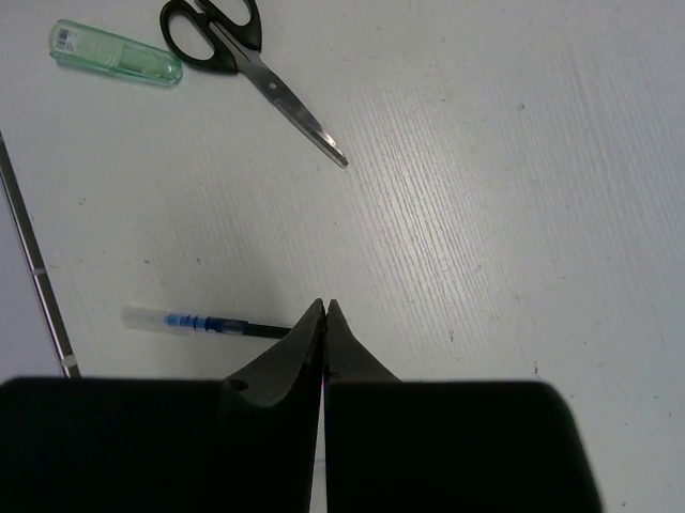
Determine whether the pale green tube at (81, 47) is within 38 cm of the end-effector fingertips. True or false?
true
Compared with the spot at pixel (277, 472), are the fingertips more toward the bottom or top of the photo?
top
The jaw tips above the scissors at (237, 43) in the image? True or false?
false
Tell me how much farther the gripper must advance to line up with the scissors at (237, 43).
about 20.7 cm
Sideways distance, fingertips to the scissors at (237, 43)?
6.6 cm left
